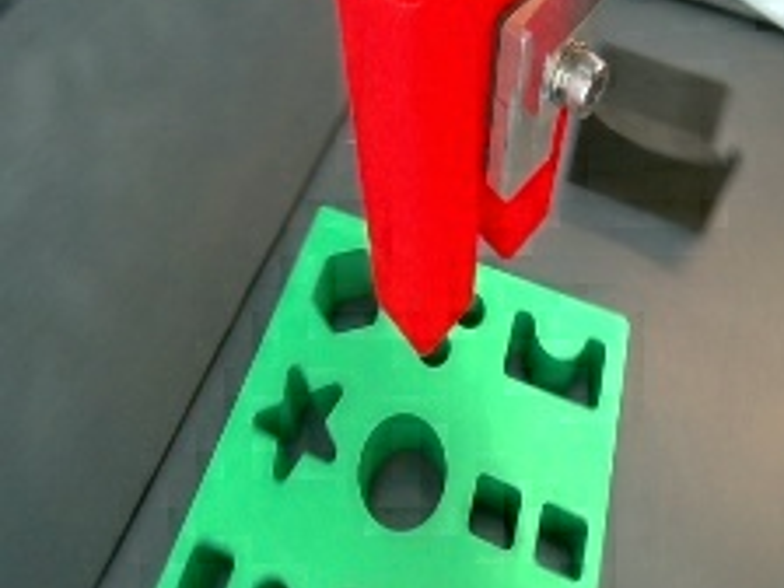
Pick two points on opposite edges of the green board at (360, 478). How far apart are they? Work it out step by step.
Physical span ≈ 22.8 cm
Edge pixels: (224, 428), (599, 566)
Span in the image = √((599 - 224)² + (566 - 428)²) = 400 px
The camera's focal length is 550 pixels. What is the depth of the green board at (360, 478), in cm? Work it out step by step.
Depth = focal length · physical span / span in the image = 550 · 22.8 / 400 = 31.4 cm
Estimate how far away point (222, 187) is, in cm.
42.3
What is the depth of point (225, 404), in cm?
39.6
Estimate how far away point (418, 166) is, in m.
0.130
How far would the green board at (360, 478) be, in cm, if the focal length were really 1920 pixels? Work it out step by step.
Depth = focal length · physical span / span in the image = 1920 · 22.8 / 400 = 109.4 cm
